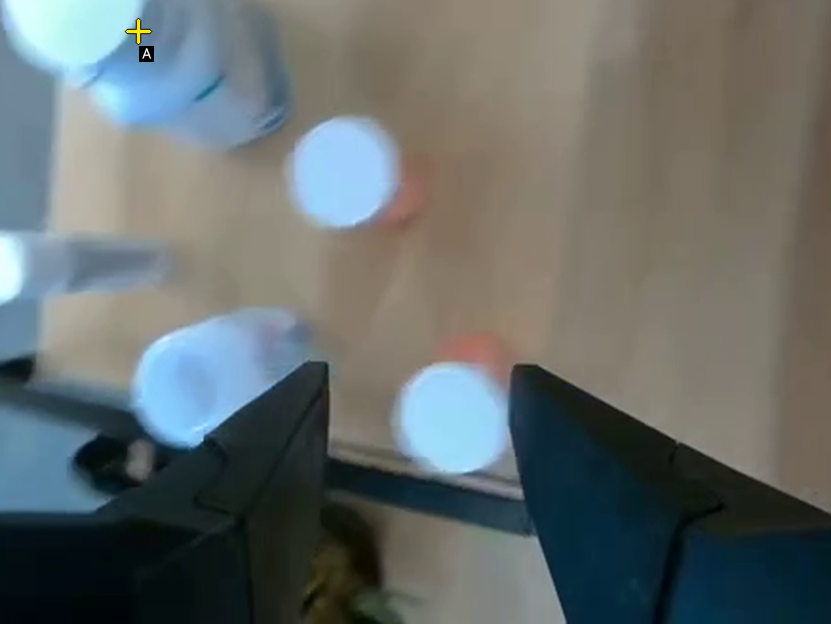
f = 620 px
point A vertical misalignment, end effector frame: Up by 6 centimetres.
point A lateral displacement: Left by 6 centimetres.
